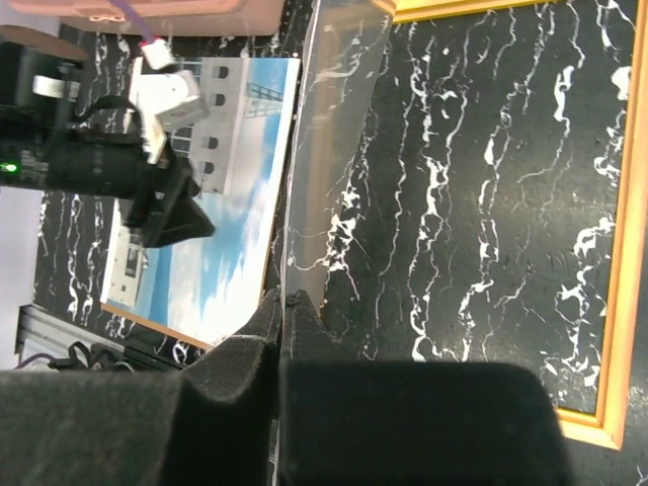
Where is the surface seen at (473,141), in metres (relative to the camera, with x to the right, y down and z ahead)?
(0.157, -0.107, 0.467)

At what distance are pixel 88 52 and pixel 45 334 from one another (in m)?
0.51

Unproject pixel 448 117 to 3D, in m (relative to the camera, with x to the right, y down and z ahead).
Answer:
(0.133, -0.135, 0.478)

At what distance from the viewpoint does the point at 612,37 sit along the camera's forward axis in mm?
415

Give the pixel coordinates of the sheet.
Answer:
(324, 153)

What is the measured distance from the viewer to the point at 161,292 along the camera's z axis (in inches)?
25.59

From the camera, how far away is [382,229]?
0.51 metres

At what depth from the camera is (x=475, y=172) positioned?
467 mm

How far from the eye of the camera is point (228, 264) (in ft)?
1.96

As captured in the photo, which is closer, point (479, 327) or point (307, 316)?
point (307, 316)

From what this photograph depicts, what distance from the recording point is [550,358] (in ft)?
1.43

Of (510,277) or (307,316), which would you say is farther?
(510,277)

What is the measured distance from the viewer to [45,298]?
2.573 ft

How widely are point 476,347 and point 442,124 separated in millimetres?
242

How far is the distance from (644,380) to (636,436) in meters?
0.05

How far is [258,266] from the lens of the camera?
57.7cm

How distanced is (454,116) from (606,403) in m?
0.32

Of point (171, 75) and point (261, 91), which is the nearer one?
point (171, 75)
